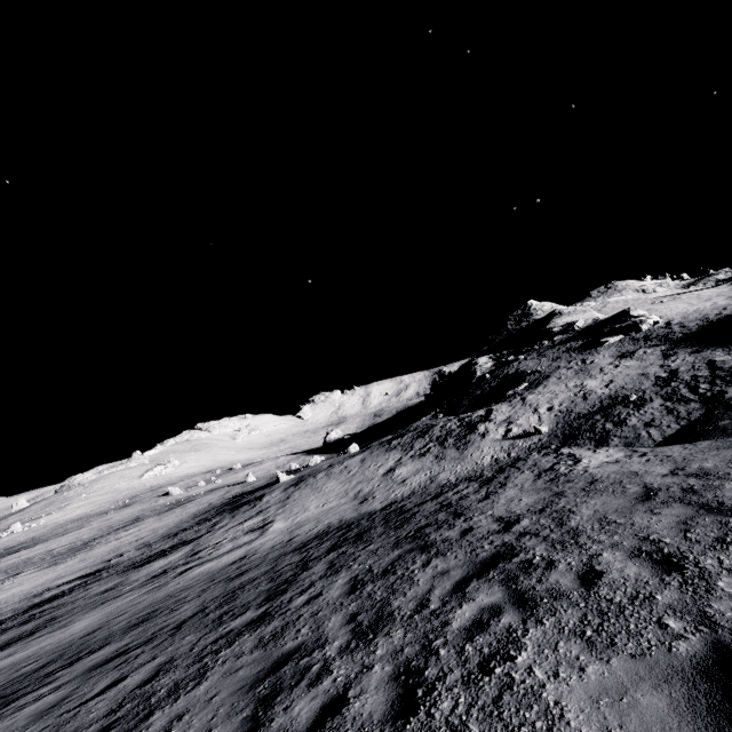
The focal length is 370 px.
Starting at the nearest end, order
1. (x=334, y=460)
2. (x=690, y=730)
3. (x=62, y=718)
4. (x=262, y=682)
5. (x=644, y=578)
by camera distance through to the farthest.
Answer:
1. (x=690, y=730)
2. (x=644, y=578)
3. (x=262, y=682)
4. (x=62, y=718)
5. (x=334, y=460)

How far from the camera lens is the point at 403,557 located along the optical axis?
9.05 metres

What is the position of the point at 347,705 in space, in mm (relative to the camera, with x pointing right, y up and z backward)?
(-232, -4173, -4504)

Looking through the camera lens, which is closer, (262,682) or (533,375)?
(262,682)

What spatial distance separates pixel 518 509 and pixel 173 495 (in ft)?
218

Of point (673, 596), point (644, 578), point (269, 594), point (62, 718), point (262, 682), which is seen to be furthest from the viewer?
point (269, 594)

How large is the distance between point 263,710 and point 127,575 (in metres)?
19.1

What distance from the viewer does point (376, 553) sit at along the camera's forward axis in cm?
1011

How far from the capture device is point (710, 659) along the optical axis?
3.51 meters

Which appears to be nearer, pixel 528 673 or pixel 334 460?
pixel 528 673

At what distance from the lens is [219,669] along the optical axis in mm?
6535

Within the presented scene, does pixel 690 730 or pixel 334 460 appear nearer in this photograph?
pixel 690 730

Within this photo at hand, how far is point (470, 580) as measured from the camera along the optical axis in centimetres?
667

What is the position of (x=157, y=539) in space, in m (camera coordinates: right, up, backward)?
(-15.94, -13.23, -27.95)

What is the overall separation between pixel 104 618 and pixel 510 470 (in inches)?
646

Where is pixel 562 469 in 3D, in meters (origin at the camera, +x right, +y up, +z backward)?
(7.05, -3.72, -13.16)

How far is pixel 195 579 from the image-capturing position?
14.6 m

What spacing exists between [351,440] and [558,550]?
70.4 meters

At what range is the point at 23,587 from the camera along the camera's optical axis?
24.5 meters

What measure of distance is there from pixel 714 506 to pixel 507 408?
22074 millimetres

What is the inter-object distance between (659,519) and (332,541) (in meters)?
10.1

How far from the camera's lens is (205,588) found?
1263 centimetres

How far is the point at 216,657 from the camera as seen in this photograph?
7062 mm
